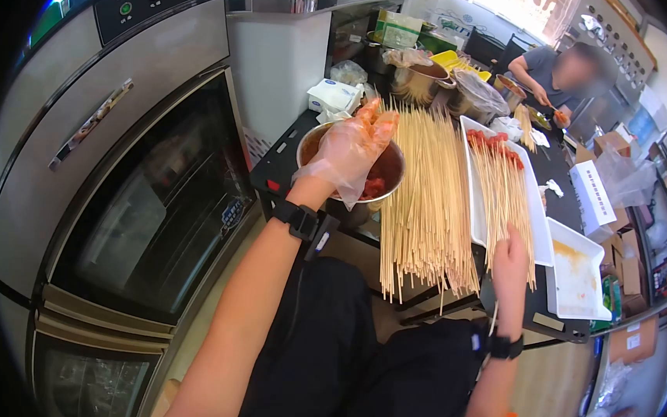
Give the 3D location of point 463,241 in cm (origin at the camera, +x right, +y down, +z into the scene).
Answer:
(23.0, 5.7, 37.8)

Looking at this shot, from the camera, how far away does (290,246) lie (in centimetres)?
26.2

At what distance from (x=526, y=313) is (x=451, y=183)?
32.9 centimetres

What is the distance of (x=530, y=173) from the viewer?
0.484 m

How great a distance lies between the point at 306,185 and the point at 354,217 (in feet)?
0.563

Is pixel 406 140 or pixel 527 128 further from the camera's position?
pixel 527 128

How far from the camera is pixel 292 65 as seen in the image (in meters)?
0.436

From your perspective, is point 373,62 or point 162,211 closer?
point 162,211

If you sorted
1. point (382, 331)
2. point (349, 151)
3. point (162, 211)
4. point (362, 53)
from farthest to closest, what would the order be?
point (362, 53)
point (382, 331)
point (162, 211)
point (349, 151)

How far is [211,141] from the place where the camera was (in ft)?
2.094

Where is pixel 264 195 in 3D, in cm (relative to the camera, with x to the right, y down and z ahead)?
(-12.6, -2.4, 42.8)

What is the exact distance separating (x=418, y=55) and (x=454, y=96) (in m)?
0.177

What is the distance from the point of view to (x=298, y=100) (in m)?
0.507

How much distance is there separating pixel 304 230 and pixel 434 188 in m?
0.294

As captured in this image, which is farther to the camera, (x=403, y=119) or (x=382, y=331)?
(x=382, y=331)

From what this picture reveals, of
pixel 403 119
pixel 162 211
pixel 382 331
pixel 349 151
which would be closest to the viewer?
pixel 349 151

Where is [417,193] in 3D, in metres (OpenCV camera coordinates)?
(0.158, -0.030, 0.433)

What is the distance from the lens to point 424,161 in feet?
1.566

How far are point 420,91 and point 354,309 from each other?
57.2 cm

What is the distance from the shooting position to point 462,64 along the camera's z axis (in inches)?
32.53

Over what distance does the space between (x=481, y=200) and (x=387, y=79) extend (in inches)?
20.30

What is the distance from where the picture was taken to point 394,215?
0.407m

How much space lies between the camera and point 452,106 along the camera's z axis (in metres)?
0.623
